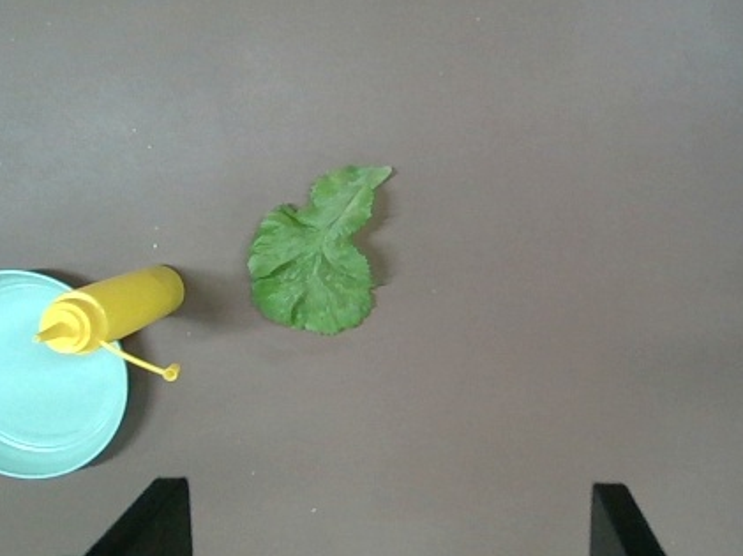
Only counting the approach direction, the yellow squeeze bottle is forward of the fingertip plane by 31.7 centimetres.
